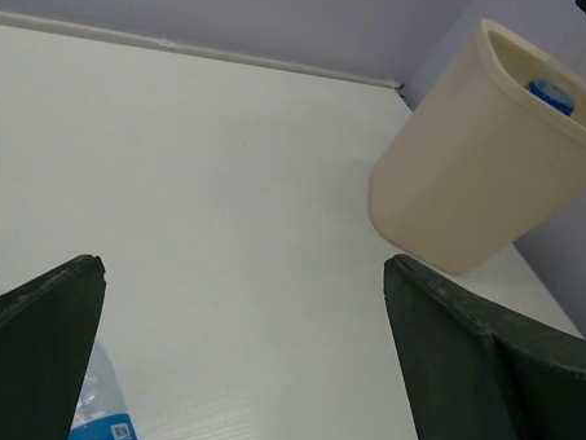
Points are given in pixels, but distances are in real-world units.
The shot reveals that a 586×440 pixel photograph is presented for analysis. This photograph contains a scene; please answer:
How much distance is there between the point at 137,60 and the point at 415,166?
40.4 cm

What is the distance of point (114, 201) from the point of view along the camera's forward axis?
51.4 cm

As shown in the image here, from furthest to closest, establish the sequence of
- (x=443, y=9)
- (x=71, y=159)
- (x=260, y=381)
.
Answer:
(x=443, y=9) > (x=71, y=159) > (x=260, y=381)

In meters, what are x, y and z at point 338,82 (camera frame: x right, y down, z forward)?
(0.084, -0.257, 0.943)

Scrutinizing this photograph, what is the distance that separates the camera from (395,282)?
14.2 centimetres

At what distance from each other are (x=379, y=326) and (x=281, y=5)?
0.533 meters

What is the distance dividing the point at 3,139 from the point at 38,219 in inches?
4.17

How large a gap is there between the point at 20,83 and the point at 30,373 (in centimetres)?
55.3

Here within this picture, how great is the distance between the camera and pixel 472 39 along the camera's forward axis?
61.7cm

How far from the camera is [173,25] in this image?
2.504 feet

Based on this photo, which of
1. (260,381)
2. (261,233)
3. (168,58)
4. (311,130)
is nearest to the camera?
(260,381)

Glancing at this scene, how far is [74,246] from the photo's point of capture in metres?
0.459

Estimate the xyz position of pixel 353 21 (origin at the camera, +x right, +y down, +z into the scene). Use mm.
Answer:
(108, -355, 901)

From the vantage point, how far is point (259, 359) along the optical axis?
485 mm

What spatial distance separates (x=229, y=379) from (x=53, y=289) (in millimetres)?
367

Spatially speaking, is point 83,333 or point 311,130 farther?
point 311,130

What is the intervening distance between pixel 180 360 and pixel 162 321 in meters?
0.040

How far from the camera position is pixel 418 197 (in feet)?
2.135

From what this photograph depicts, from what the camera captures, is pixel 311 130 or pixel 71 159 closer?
pixel 71 159

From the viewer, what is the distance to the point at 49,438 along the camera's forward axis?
110 mm

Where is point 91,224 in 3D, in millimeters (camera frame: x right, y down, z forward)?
(-197, 4, 484)

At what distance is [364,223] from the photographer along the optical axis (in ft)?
2.310

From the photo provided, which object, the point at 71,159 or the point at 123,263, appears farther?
the point at 71,159
